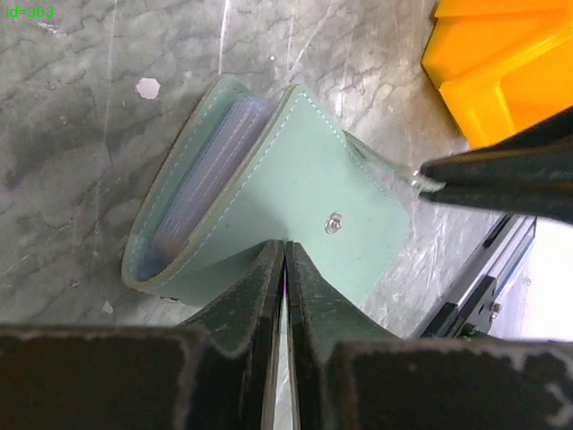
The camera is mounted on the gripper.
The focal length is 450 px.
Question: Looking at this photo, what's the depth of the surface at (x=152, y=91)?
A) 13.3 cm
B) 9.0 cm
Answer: A

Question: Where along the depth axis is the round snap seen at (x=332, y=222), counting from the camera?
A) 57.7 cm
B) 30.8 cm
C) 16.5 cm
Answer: C

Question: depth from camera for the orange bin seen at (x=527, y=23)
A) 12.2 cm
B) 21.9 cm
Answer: B

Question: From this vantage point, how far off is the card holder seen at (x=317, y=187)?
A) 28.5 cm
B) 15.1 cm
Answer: B

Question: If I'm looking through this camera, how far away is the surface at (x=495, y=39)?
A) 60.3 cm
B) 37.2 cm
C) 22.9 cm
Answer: C

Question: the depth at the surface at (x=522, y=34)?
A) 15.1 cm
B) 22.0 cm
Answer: B

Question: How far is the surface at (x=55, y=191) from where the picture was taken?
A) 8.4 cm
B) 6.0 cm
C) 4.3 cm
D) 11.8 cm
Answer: D

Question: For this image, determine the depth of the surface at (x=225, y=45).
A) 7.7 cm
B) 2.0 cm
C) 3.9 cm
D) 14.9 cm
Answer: D

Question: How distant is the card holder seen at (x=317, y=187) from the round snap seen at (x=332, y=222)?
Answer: 2.0 cm

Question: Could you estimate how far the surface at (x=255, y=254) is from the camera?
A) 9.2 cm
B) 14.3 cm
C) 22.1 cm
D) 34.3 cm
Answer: B

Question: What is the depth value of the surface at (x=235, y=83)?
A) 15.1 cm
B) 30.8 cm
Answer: A

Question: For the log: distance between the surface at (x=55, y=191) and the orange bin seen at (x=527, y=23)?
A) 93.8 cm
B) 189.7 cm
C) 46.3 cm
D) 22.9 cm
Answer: D

